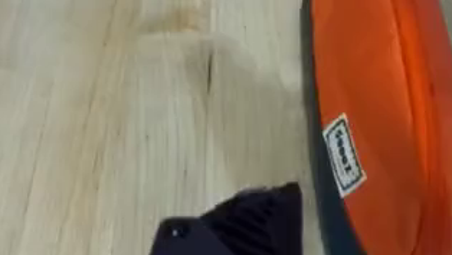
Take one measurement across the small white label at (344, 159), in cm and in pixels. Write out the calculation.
Actual size ≈ 3.3 cm
Edges: (332, 123), (354, 189)
Size in pixels = √((354 − 332)² + (189 − 123)²) = 70 px
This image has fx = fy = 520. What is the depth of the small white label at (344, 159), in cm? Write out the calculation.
Distance from the camera = focal length × actual size / size in pixels = 520 × 3.3 / 70 = 24.5 cm
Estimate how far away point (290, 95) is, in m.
0.322
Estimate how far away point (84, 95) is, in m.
0.309
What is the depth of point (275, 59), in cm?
33.5
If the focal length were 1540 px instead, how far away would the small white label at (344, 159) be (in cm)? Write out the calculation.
Distance from the camera = focal length × actual size / size in pixels = 1540 × 3.3 / 70 = 72.6 cm
